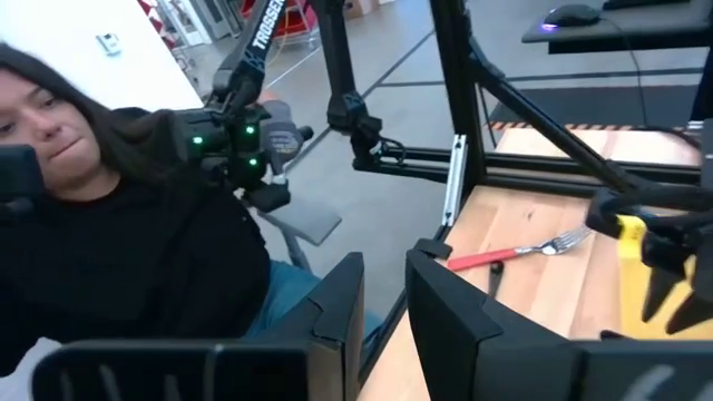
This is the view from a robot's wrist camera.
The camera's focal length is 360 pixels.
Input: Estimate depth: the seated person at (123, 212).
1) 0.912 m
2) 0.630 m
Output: 2
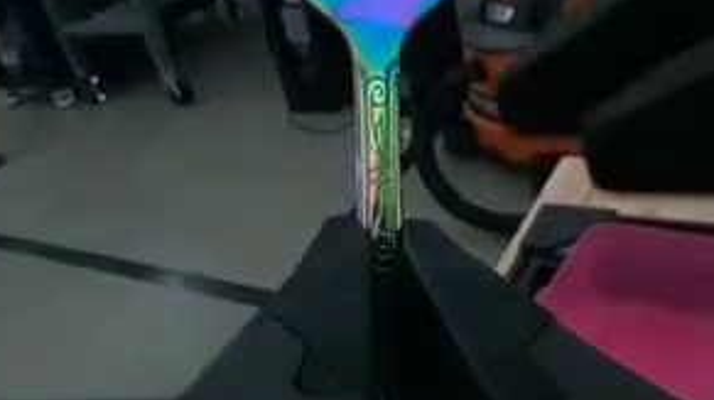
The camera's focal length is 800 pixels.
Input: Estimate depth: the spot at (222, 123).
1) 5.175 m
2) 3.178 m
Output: 2
